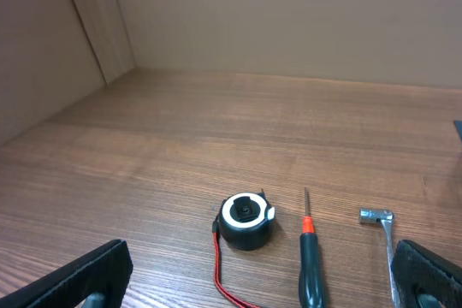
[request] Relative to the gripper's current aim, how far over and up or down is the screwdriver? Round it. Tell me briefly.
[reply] The offset is 0.04 meters right and 0.12 meters down.
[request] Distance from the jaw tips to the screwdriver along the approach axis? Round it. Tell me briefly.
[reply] 0.08 meters.
